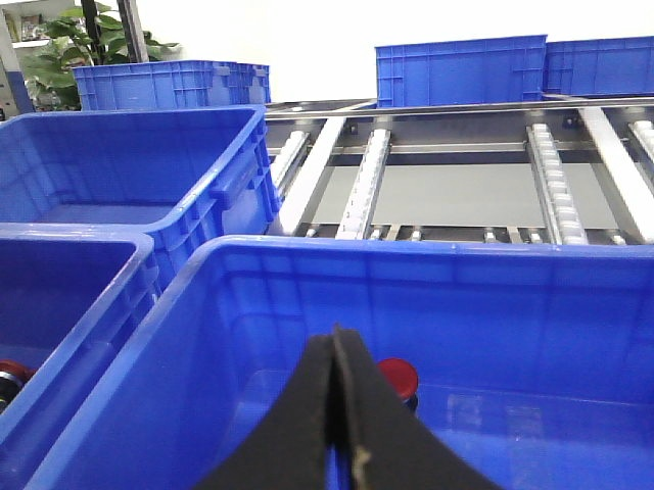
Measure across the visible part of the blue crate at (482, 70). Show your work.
Physical span ~ 42.7 cm
Opposite edges: (377, 75), (543, 67)
Span in pixels = sqrt((543 - 377)**2 + (75 - 67)**2) = 166 px
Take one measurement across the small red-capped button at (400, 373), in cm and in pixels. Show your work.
Physical span ~ 3.4 cm
Opposite edges: (389, 358), (415, 393)
Span in pixels = sqrt((415 - 389)**2 + (393 - 358)**2) = 44 px
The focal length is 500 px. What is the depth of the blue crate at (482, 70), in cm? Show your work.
Depth = focal length * physical span / span in pixels = 500 * 42.7 / 166 = 128.6 cm
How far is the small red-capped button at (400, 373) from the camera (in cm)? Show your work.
Depth = focal length * physical span / span in pixels = 500 * 3.4 / 44 = 38.6 cm
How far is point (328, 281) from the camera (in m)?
0.432
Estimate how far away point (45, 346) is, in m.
0.578
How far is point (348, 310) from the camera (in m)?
0.446
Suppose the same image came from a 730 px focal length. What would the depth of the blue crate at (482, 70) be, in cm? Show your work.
Depth = focal length * physical span / span in pixels = 730 * 42.7 / 166 = 187.8 cm
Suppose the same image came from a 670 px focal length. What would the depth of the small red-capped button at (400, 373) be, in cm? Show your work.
Depth = focal length * physical span / span in pixels = 670 * 3.4 / 44 = 51.8 cm
